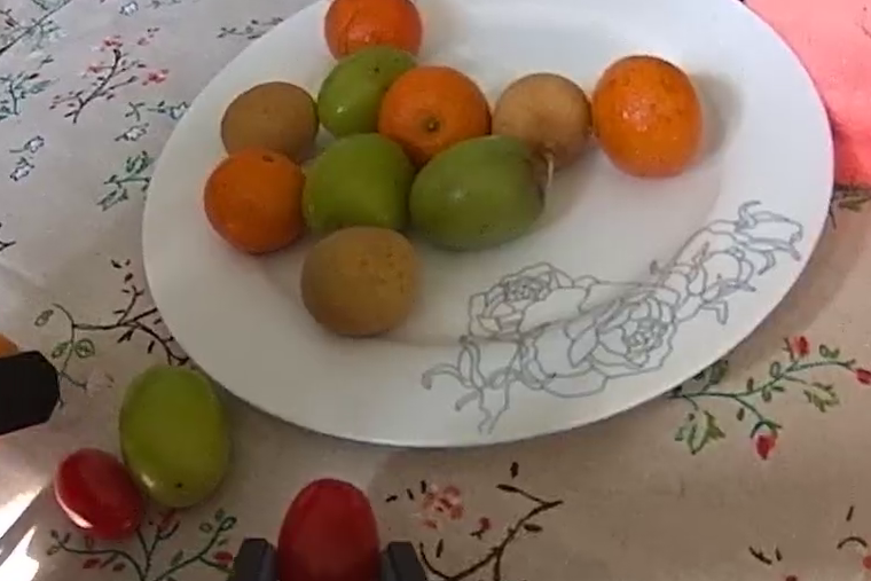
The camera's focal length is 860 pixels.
If the green fruit at pixel <477, 197> were spun around to face directly toward the oval red tomato at pixel <330, 528>, which side of the picture would it be facing, right or left?
left
If a card slides sideways across the lens and the green fruit at pixel <477, 197> is still visible after the oval red tomato at pixel <330, 528> is hidden, which side did the card come from, right or left?
left
If the picture loses rows of pixels from its bottom, does the oval red tomato at pixel <330, 528> outlast the green fruit at pixel <477, 197>?
no
Suppose the plate at pixel <635, 285> moved straight down the image without any sideways drift. Would it end up in the right half of the frame?
yes
If this were one lens of a stereo pair, which would show the larger disparity between left and right images: the green fruit at pixel <477, 197> or the oval red tomato at pixel <330, 528>?
the oval red tomato
